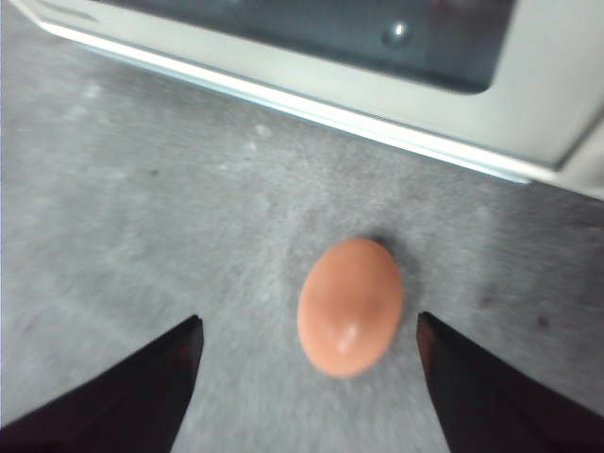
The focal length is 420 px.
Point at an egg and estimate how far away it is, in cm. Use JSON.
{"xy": [349, 306], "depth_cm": 17.1}
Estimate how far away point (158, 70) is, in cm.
24.3
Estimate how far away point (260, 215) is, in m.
0.229
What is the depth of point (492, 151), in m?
0.178
